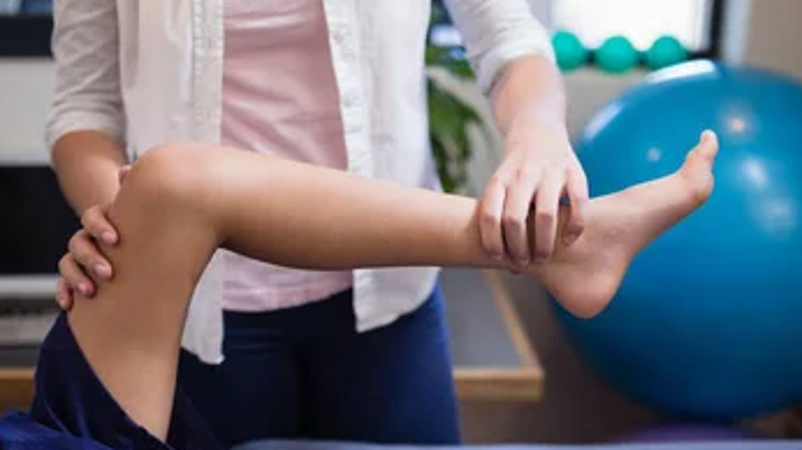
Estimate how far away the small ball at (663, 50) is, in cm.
256.1
